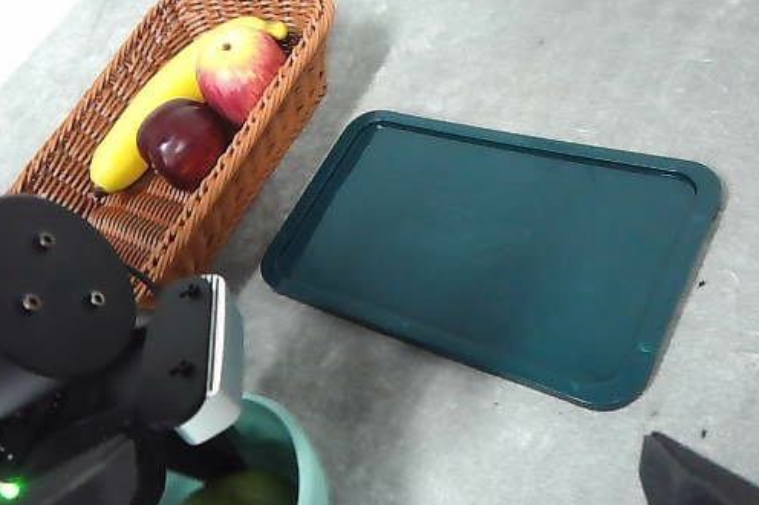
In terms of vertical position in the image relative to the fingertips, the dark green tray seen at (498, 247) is further up.
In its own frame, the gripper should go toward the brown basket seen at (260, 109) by 8.8 cm left and 1.6 cm up.
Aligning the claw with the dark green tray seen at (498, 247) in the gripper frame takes 6.9 cm right and 5.8 cm down.
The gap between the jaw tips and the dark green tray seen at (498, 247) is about 31.7 cm.
